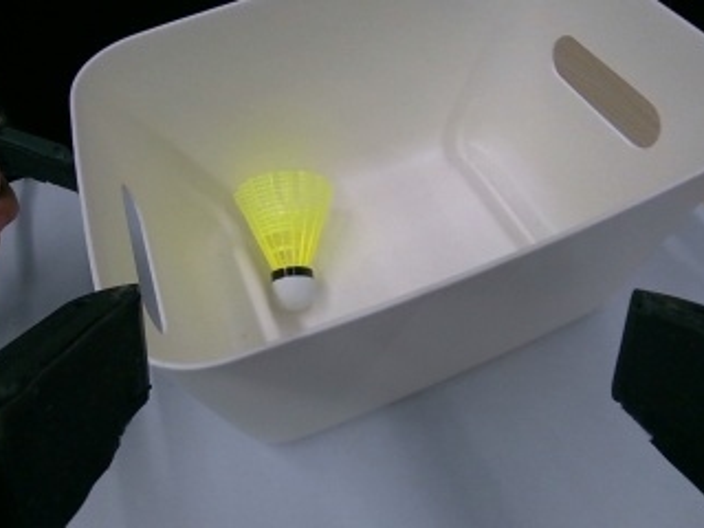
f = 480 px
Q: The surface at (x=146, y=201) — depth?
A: 24.9 centimetres
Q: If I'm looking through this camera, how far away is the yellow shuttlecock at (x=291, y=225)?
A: 31.2 centimetres
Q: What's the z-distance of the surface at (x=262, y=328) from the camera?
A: 29.7 centimetres
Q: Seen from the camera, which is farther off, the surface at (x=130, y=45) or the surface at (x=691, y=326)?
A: The surface at (x=130, y=45)
